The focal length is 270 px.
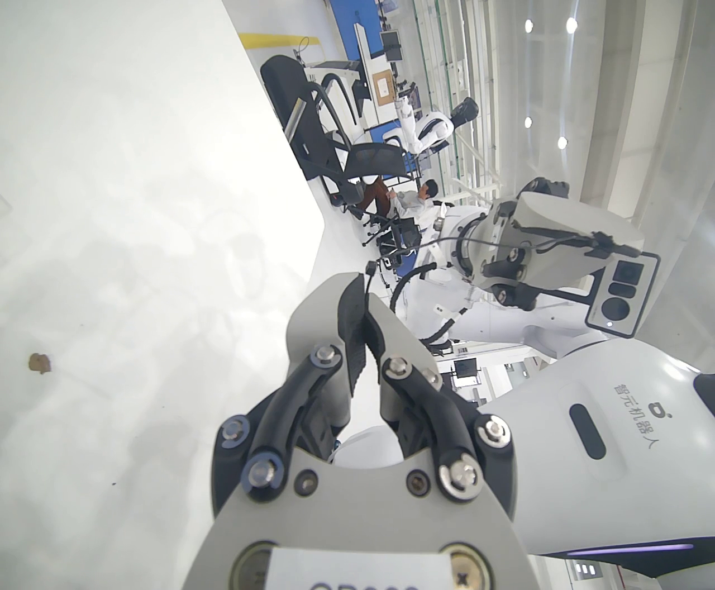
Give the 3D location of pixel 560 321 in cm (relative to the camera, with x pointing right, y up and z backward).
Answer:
(35.1, -4.8, -46.7)

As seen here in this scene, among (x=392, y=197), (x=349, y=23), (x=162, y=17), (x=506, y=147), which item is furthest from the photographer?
(x=506, y=147)

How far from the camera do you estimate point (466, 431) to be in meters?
0.070

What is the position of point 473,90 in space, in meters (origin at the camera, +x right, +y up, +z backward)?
(2.283, 4.274, -5.365)

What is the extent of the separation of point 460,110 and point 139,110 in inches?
103.07

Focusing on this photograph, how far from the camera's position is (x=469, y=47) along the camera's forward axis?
4.919 metres

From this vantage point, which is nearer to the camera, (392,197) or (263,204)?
(263,204)

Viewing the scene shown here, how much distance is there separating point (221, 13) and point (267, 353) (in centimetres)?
56.1

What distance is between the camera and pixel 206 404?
26.2cm

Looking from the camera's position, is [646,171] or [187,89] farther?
[646,171]

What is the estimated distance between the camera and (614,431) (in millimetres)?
300

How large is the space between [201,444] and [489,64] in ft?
23.321

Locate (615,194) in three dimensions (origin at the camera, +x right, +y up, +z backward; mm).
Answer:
(4322, 1729, -4317)

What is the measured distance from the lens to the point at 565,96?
14.230ft

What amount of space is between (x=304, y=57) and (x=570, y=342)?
12.381ft

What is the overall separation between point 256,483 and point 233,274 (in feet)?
1.051

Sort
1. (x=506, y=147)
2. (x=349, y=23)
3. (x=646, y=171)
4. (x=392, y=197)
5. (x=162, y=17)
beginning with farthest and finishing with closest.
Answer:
(x=506, y=147)
(x=349, y=23)
(x=646, y=171)
(x=392, y=197)
(x=162, y=17)

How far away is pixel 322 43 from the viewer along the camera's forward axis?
144.85 inches

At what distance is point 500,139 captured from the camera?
5.476 m

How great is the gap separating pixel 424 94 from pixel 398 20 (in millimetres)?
1450

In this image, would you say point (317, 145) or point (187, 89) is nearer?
point (187, 89)

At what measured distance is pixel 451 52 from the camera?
5156mm

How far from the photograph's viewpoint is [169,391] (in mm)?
229
